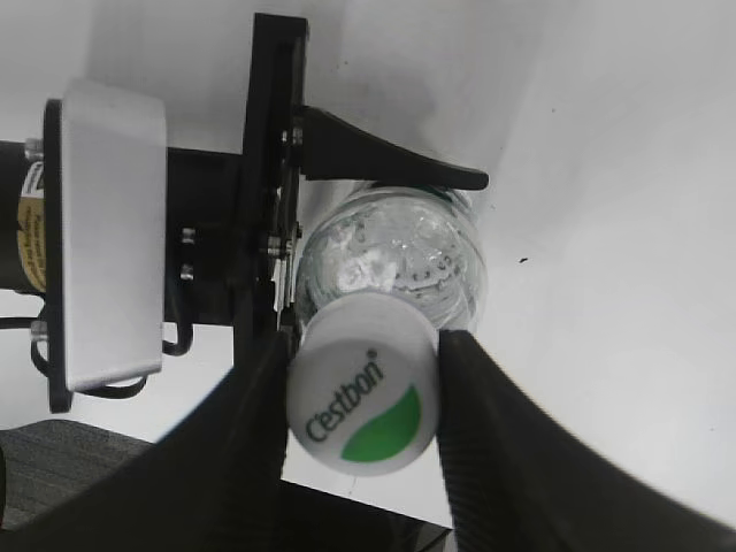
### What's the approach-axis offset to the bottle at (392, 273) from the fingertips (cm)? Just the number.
4.5

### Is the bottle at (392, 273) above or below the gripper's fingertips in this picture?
above

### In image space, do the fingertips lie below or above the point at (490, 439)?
above

